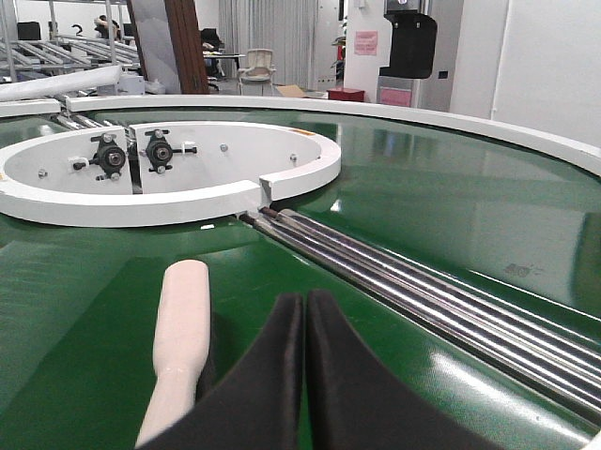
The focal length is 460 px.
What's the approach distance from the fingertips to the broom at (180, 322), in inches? 6.9in
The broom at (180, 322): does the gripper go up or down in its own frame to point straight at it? down
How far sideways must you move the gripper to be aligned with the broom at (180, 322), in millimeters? left by 84mm
